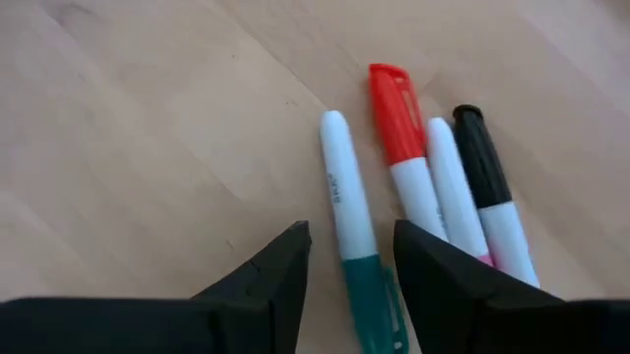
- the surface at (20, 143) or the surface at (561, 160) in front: the surface at (20, 143)
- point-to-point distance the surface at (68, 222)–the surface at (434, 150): 12 centimeters
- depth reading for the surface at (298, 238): 9 centimeters
